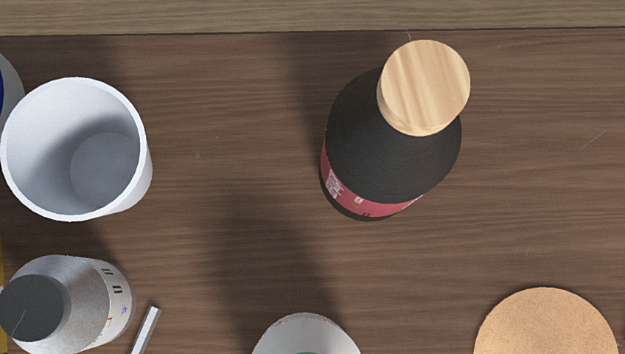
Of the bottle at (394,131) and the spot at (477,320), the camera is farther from the spot at (477,320).
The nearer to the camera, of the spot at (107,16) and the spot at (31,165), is the spot at (31,165).
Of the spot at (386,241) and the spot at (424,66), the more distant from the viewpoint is the spot at (386,241).
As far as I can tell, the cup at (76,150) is 511 mm from the camera.
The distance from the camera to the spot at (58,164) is 493 mm.
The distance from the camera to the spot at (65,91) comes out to 444 mm.
